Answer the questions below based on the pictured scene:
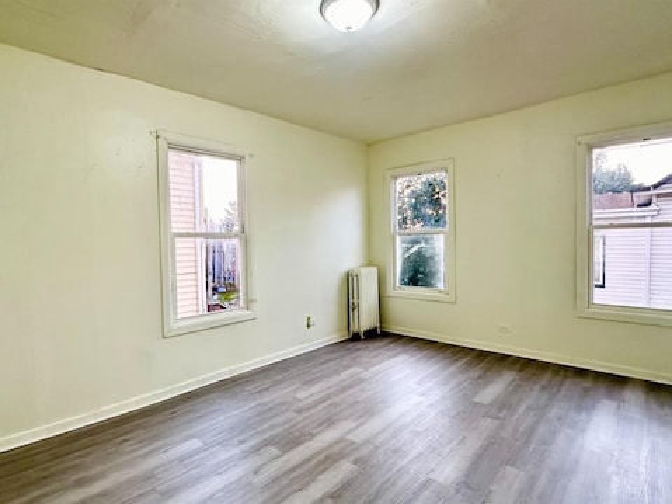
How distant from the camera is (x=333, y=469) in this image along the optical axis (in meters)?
2.09

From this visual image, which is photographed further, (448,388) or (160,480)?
(448,388)

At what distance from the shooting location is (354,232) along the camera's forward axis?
5035 mm

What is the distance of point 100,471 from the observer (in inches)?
80.3

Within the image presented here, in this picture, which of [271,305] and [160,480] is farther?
[271,305]

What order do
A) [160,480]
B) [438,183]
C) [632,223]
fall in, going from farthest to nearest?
[438,183], [632,223], [160,480]

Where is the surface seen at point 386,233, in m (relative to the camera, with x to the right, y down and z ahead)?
(0.66, -0.24, 5.14)

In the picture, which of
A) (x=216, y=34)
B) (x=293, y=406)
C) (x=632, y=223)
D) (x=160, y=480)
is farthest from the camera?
(x=632, y=223)

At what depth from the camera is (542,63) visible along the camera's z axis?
2933mm

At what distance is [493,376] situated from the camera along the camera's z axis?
3508mm

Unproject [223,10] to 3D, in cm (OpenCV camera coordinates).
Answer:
(-64, -136, 209)

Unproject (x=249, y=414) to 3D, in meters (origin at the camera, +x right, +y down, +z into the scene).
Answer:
(-0.65, 1.20, 2.74)

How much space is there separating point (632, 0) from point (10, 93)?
372 centimetres

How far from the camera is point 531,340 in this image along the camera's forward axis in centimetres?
404

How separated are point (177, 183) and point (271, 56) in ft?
4.38

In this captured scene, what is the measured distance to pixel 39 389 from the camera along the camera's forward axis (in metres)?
2.39

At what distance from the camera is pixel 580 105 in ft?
12.0

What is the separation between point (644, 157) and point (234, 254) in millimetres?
3787

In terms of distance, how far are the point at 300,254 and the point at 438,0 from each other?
2.77m

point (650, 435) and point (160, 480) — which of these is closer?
point (160, 480)

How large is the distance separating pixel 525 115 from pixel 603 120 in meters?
0.67

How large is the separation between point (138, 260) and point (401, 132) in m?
3.38

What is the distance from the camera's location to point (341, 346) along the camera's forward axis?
14.9 ft
